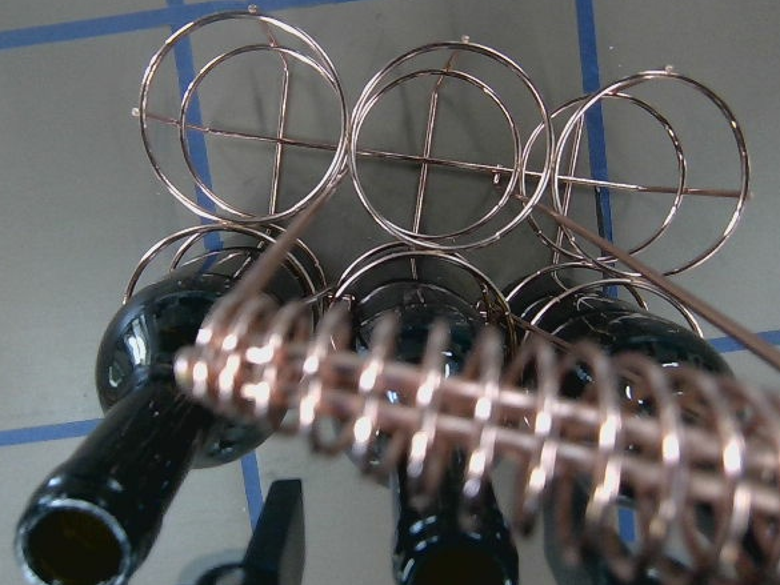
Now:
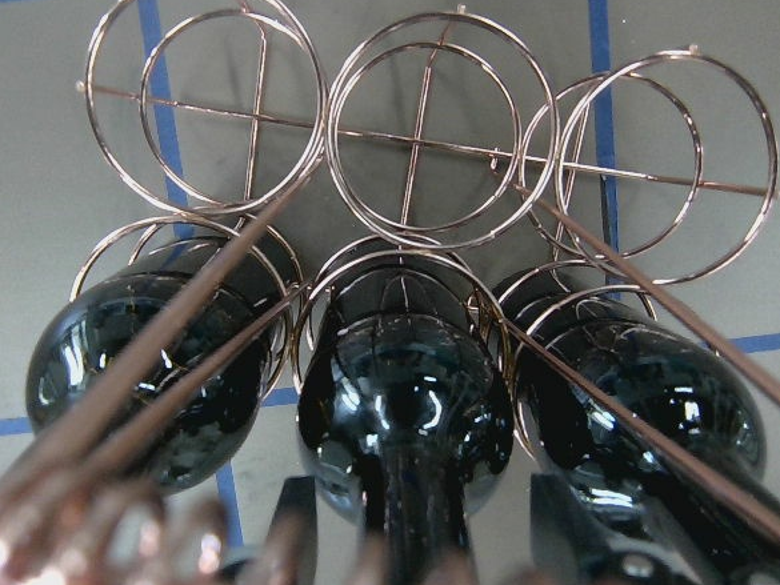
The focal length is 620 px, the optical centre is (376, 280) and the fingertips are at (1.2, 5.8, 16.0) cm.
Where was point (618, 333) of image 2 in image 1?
[611, 319]
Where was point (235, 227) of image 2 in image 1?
[267, 235]
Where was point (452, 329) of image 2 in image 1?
[466, 314]
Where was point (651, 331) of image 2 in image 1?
[642, 316]
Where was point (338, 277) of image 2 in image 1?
[360, 277]
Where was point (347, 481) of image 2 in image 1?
[377, 443]
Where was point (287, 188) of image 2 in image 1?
[316, 197]
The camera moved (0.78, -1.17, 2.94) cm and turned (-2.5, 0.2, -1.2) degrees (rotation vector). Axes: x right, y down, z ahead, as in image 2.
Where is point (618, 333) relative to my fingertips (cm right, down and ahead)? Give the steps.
In image 1: (611, 319)
Lens distortion: small
Corrected for the turn = (611, 319) rotated by (2.5, -0.2, 1.2) degrees = (607, 297)
Parallax in y = 297 - 333 = -36 px
Pixels from centre = 297 - 280 = 17 px
Depth = (focal length * move down - pixels from centre * move ahead) / parallax = (620 * (-1.17) - 17 * 2.94) / (-36) = (-725.4 - 49.98) / (-36) = -775.38 / (-36) = 21.5 cm
Right of the camera = (x - centre x) * depth / focal length = (618 - 376) * 21.5 / 620 = 8.4 cm
Down from the camera = (y - centre y) * depth / focal length = (333 - 280) * 21.5 / 620 = 1.8 cm
From the fingertips = (right, down, depth) - fingertips = (8.4, 1.8, 21.5) - (1.2, 5.8, 16.0) = (7.2, -4.0, 5.5) cm
Between the fingers? no
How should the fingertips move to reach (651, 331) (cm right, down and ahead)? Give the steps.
In image 1: (642, 316)
Lens distortion: small
Corrected for the turn = (642, 316) rotated by (2.5, -0.2, 1.2) degrees = (638, 294)
Parallax in y = 294 - 331 = -37 px
Pixels from centre = 294 - 280 = 14 px
Depth = (focal length * move down - pixels from centre * move ahead) / parallax = (620 * (-1.17) - 14 * 2.94) / (-37) = (-725.4 - 41.16) / (-37) = -766.56 / (-37) = 20.7 cm
Right of the camera = (x - centre x) * depth / focal length = (651 - 376) * 20.7 / 620 = 9.2 cm
Down from the camera = (y - centre y) * depth / focal length = (331 - 280) * 20.7 / 620 = 1.7 cm
From the fingertips = (right, down, depth) - fingertips = (9.2, 1.7, 20.7) - (1.2, 5.8, 16.0) = (8.0, -4.1, 4.7) cm
Between the fingers? no
